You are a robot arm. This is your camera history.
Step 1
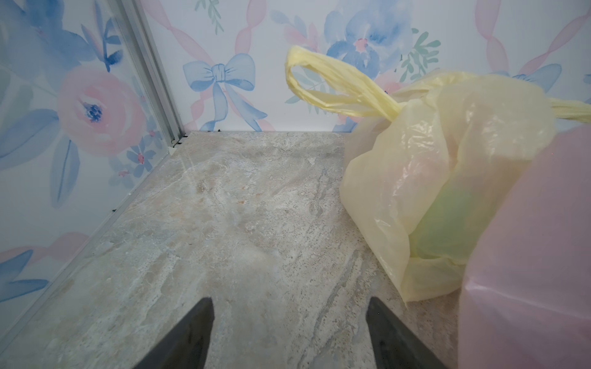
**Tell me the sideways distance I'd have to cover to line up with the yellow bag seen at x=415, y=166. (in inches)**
right: 3.4

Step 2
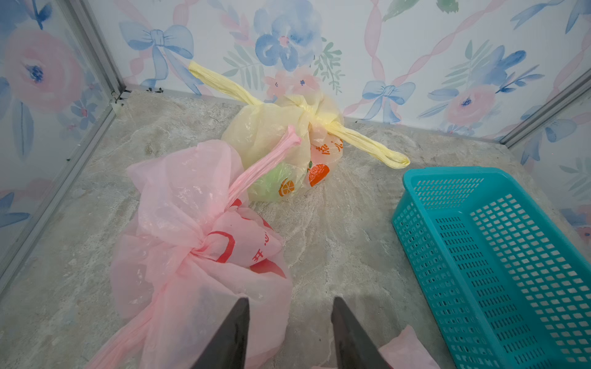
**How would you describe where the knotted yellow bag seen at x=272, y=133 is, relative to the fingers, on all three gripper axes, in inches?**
left: 1.1, up: 0.7, forward: 9.6

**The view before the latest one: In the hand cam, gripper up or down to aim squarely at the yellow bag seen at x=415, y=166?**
up

